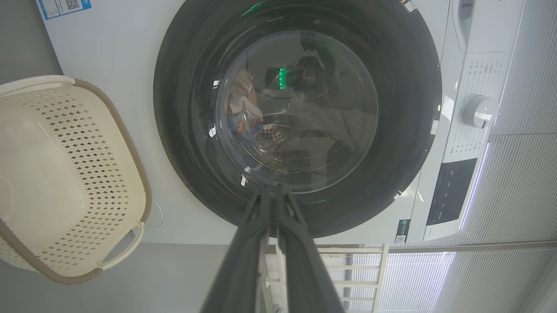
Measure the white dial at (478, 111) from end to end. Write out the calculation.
True size ≈ 6.4 cm
Edges: (474, 126), (484, 95)
Size in pixels = √((484 - 474)² + (126 - 95)²) = 33 px
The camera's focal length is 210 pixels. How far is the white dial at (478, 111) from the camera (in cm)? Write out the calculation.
Distance from the camera = focal length × true size / size in pixels = 210 × 6.4 / 33 = 40.7 cm
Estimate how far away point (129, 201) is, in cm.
45.1
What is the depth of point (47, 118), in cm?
38.7
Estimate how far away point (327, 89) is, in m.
0.43
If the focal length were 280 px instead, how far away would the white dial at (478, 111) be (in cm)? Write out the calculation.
Distance from the camera = focal length × true size / size in pixels = 280 × 6.4 / 33 = 54.3 cm
